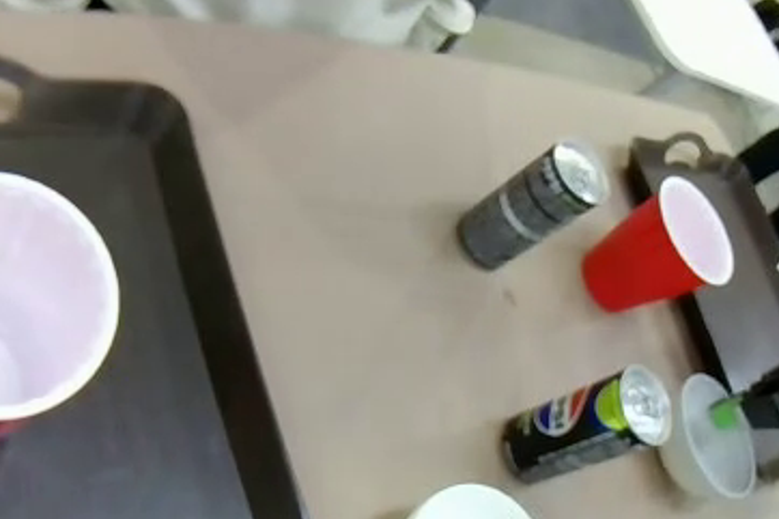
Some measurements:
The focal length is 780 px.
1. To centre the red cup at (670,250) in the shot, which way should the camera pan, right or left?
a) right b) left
a
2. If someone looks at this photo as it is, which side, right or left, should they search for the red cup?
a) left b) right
b
